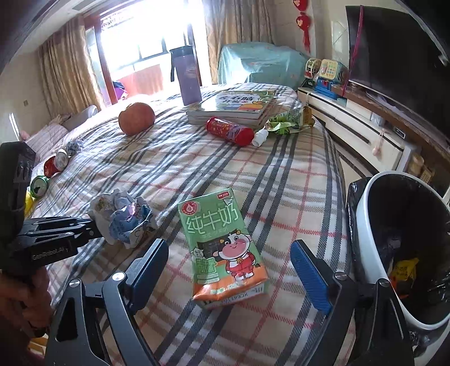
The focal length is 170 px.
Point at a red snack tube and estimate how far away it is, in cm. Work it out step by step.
Position in the image: (229, 131)
Endpoints: (226, 140), (232, 122)
Span in the image = sqrt((232 - 226)**2 + (140 - 122)**2) = 19 px
True span ~ 3.0 cm
Distance = focal length * true span / span in the image = 170 * 3.0 / 19 = 26.8 cm
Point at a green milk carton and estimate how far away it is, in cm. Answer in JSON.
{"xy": [225, 245], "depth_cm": 11.4}
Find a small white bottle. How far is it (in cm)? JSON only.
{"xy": [260, 137], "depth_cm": 24.7}
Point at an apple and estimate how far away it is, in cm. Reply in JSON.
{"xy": [136, 118], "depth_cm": 34.5}
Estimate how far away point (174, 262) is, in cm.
13.8
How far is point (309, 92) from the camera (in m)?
1.226
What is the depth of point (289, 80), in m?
1.349
